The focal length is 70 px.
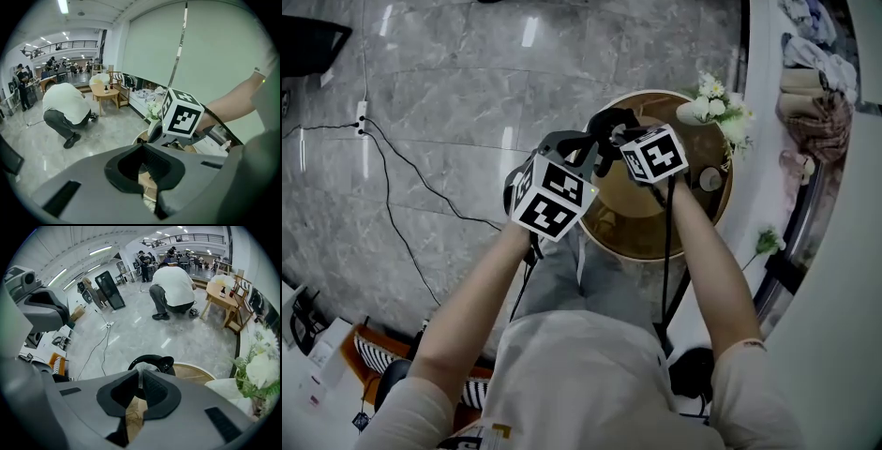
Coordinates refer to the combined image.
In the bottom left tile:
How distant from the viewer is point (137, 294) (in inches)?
82.05

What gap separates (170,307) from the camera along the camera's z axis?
759 mm

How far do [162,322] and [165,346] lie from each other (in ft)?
1.41

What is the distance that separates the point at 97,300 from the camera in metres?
1.95

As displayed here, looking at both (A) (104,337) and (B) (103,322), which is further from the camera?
(B) (103,322)

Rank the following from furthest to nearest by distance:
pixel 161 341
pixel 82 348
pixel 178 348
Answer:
pixel 82 348 → pixel 161 341 → pixel 178 348

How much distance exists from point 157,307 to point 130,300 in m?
1.34

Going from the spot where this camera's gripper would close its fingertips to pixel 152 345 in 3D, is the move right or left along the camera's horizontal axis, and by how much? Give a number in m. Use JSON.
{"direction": "right", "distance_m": 0.172}

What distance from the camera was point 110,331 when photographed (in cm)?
133.6

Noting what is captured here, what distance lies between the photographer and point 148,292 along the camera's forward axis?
1.96m

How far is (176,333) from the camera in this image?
0.88 meters

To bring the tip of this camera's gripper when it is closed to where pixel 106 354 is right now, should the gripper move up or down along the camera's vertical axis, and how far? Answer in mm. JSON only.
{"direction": "down", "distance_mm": 237}

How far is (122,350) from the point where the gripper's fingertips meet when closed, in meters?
0.93

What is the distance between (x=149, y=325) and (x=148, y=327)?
52 millimetres

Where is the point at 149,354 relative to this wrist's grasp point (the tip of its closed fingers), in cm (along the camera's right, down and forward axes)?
(11.8, 16.2, 72.7)

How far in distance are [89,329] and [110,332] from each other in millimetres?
1068

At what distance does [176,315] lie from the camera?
106.5 centimetres

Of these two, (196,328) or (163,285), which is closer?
(163,285)

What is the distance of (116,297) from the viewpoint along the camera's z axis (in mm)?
1587

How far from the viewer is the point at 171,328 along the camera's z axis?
947 mm

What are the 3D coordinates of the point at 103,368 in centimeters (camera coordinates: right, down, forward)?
(-59.7, 49.1, 90.2)

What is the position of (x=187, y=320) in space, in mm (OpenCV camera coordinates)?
(762, -273, 930)

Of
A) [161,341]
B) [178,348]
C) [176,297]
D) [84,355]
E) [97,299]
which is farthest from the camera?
[97,299]

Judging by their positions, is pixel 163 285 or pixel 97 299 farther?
pixel 97 299

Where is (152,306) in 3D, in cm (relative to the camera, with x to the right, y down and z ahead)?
(27.6, -71.2, 141.3)

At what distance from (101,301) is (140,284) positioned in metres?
2.08

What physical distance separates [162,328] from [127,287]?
3632mm
